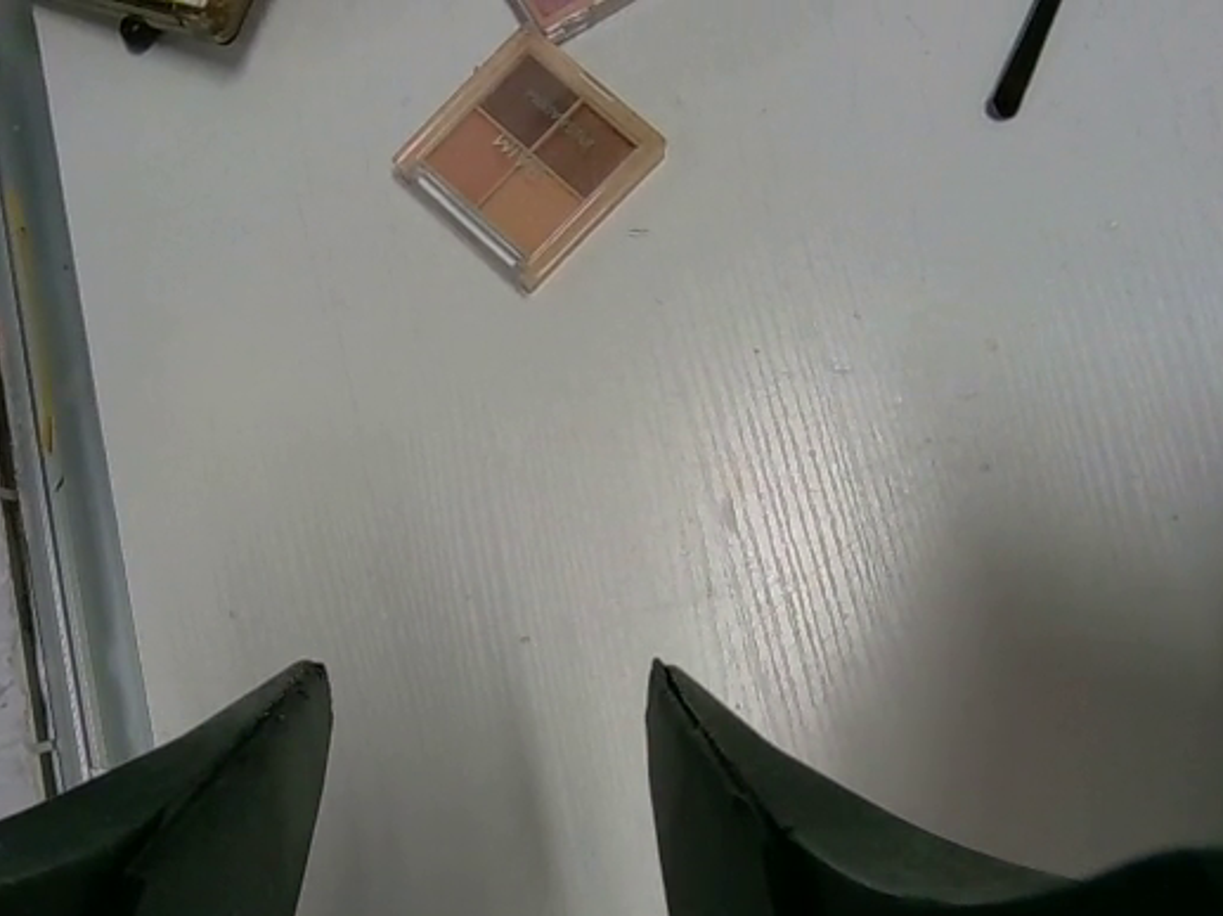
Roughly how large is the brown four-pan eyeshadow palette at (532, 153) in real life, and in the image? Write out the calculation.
True size ≈ 6.8 cm
Endpoints: (464, 228), (597, 83)
Apparent size = sqrt((597 - 464)^2 + (228 - 83)^2) = 197 px
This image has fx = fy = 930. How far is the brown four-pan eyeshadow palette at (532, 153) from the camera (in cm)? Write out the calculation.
Depth = focal length * true size / apparent size = 930 * 6.8 / 197 = 32.1 cm
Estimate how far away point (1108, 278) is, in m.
0.298
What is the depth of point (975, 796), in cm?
28.8
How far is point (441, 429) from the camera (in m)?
0.319
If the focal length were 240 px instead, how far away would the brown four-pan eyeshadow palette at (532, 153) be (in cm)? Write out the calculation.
Depth = focal length * true size / apparent size = 240 * 6.8 / 197 = 8.3 cm
